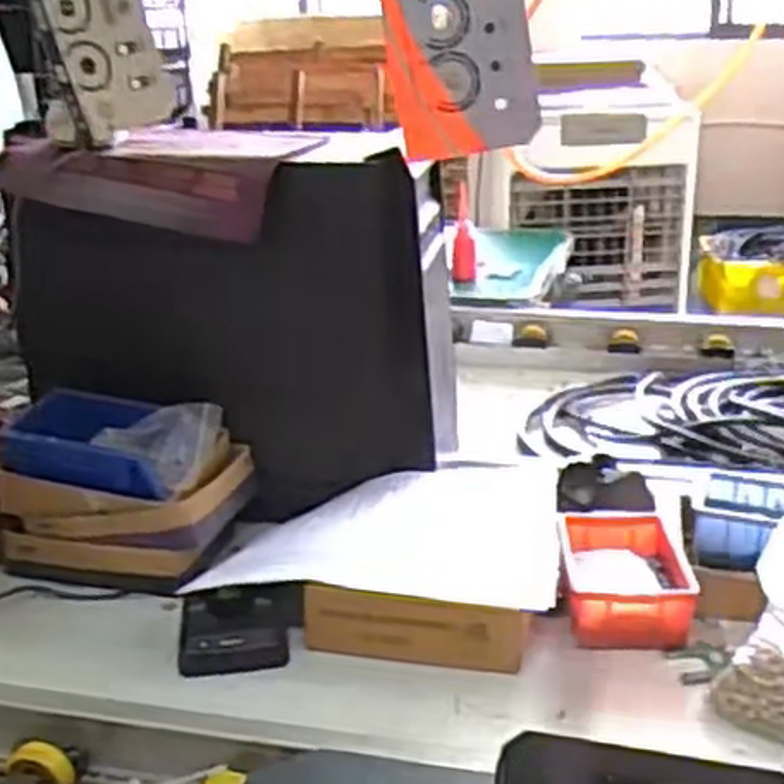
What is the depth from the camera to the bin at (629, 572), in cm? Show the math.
Edge pixels: (564, 586), (700, 586)
Physical size across the line of sight ~ 11.4 cm
Size in pixels = 700 - 564 = 136 px
Focal length ~ 1100 px
Depth = focal length * physical size / size in pixels = 1100 * 11.4 / 136 = 92.2 cm
